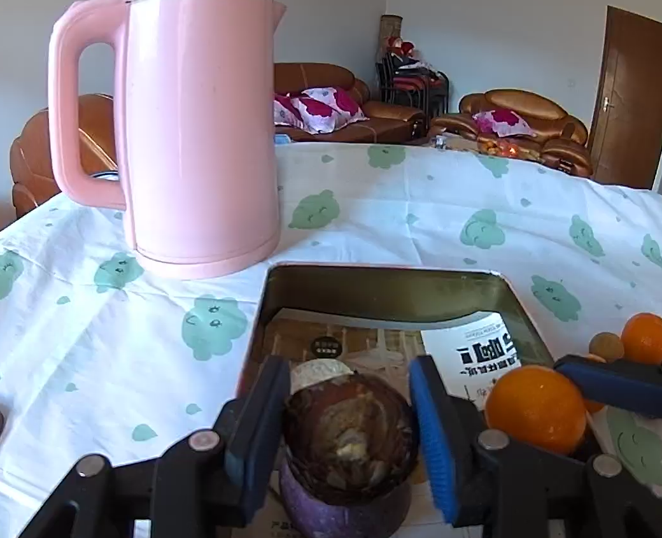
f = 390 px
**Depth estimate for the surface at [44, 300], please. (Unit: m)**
0.248 m.

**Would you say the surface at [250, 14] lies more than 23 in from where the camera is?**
No.

